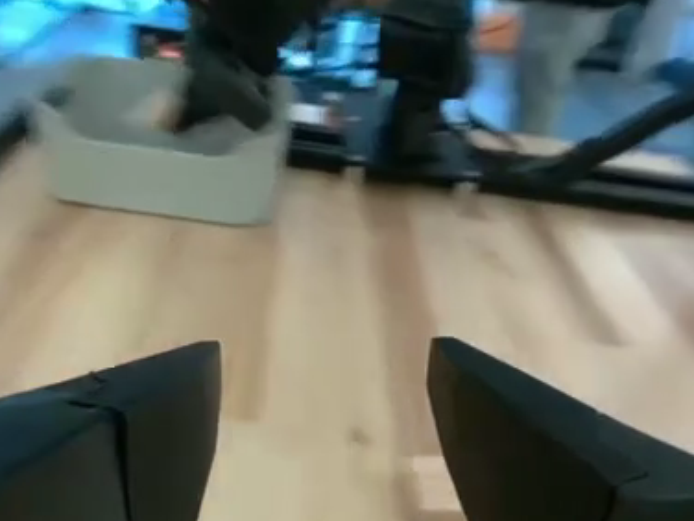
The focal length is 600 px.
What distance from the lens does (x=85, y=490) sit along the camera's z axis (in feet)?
0.164

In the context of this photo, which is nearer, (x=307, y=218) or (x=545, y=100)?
(x=307, y=218)

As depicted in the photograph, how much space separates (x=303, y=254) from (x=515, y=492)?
378 millimetres

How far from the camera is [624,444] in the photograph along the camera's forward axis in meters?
0.070

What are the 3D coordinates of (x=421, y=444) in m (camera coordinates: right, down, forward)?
(0.038, 0.095, 0.316)

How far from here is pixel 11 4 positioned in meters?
3.624

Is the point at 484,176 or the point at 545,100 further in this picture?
the point at 545,100

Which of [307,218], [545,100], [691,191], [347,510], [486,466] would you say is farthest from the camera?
[545,100]

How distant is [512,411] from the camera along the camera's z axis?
7.9 cm

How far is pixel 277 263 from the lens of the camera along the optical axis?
43.3cm

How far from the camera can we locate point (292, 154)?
1.886 feet

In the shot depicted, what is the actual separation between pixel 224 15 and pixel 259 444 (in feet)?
0.907

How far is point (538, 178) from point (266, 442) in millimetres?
421

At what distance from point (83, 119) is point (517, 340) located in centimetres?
39.1

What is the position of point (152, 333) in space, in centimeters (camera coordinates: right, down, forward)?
(-11.5, 4.3, 34.2)

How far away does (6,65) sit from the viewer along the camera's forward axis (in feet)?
9.592

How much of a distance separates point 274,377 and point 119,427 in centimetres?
27.4

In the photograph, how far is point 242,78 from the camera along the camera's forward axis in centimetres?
38.0

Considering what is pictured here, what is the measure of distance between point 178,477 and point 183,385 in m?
0.013

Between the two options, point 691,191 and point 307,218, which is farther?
point 691,191

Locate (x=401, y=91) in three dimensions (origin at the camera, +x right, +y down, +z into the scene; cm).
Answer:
(4.8, -15.6, 56.6)

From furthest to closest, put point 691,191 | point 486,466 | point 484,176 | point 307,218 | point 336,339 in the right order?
1. point 691,191
2. point 484,176
3. point 307,218
4. point 336,339
5. point 486,466

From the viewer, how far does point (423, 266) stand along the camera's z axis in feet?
1.535
